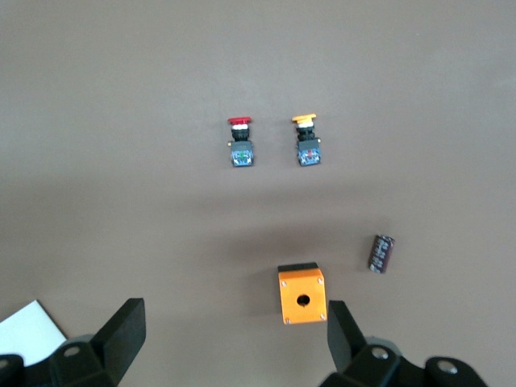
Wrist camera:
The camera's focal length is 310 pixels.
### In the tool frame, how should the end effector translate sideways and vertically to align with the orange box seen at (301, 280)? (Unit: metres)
Right by 0.08 m, down by 0.12 m

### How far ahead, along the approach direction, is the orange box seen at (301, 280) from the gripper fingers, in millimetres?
About 326 mm

